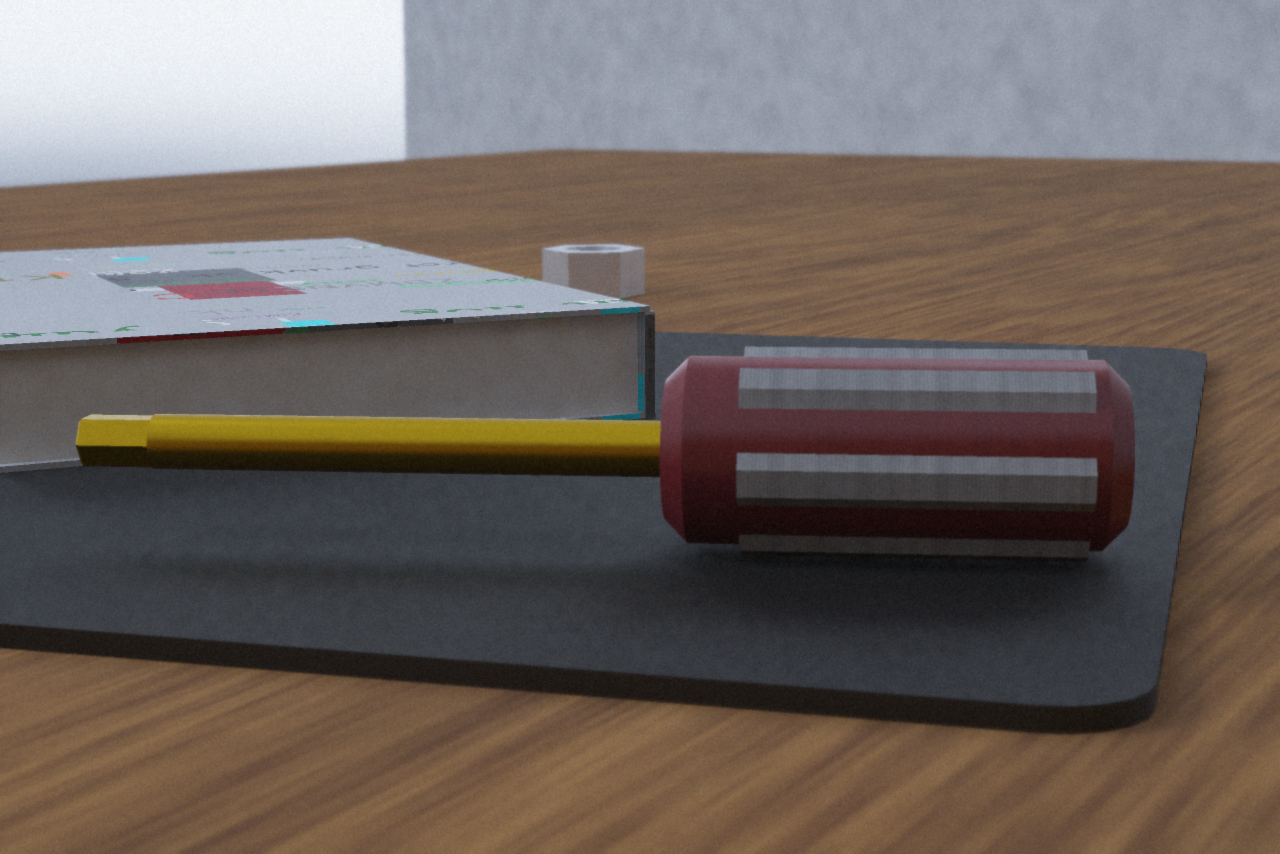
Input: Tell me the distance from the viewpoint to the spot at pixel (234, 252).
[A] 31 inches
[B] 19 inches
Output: B
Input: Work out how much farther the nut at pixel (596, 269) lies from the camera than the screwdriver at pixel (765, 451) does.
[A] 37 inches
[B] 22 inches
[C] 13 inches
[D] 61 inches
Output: C
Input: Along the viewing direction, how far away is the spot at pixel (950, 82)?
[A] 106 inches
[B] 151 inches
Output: B
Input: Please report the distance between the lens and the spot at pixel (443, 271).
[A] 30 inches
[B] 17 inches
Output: B
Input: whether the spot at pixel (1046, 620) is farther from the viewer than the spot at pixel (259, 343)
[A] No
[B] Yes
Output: A
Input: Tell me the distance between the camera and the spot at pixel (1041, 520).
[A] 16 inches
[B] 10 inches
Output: B
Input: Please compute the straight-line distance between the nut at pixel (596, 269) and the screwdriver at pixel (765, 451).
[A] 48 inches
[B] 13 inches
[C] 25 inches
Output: B
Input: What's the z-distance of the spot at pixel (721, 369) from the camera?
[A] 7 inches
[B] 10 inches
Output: B
